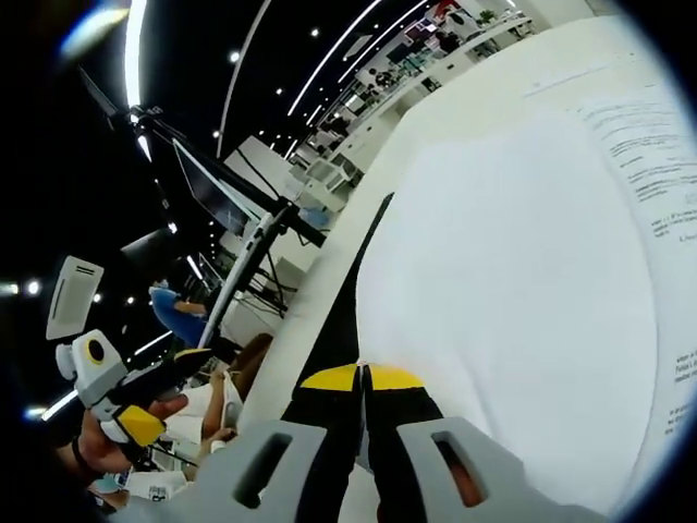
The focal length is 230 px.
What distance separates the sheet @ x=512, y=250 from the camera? 4.6 inches
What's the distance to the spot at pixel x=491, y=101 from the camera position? 10.0 inches
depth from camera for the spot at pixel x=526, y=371 2.9 inches
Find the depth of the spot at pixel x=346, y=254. 13.7 inches
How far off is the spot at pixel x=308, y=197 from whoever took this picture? 155.7 inches
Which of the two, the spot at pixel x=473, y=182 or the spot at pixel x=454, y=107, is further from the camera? The spot at pixel x=454, y=107
